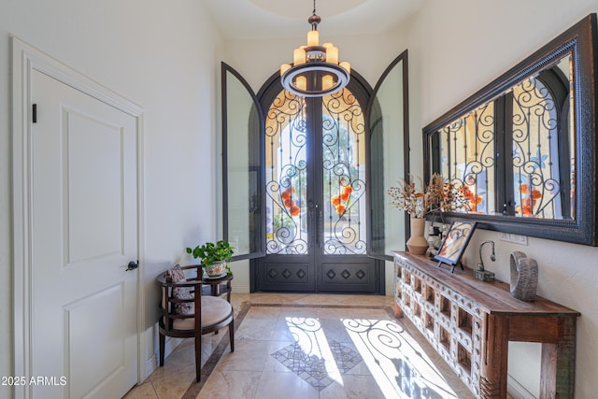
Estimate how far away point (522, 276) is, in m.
1.458
